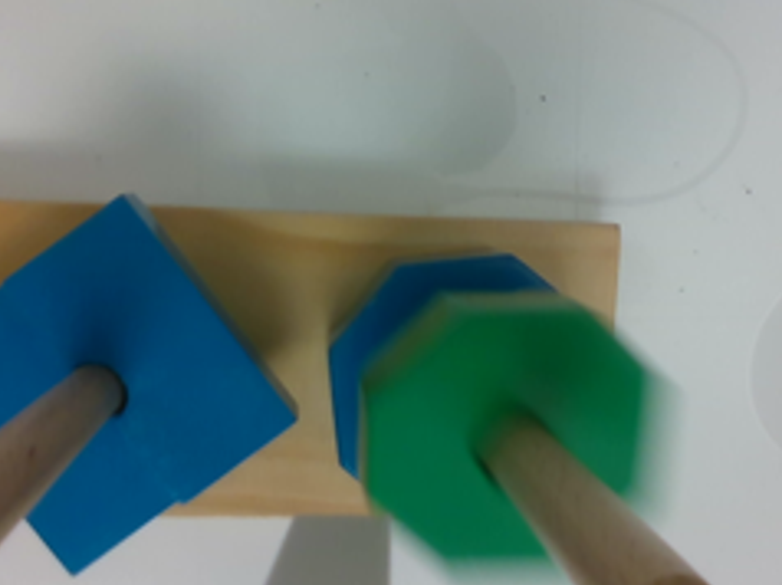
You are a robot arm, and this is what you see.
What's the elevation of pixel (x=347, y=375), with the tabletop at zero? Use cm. 4.9 cm.
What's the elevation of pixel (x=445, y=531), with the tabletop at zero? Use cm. 9.5 cm.
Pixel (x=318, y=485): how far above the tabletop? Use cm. 1.7 cm.
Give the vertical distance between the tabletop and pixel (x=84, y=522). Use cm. 4.9 cm.
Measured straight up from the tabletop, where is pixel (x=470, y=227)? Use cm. 1.7 cm.
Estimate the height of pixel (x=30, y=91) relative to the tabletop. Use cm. 0.0 cm.
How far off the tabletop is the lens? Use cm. 30.0 cm.
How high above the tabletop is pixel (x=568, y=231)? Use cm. 1.8 cm.
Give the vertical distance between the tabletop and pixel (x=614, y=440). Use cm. 9.3 cm.
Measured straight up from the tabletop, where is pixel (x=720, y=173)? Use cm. 0.0 cm.
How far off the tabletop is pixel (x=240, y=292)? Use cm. 1.8 cm.
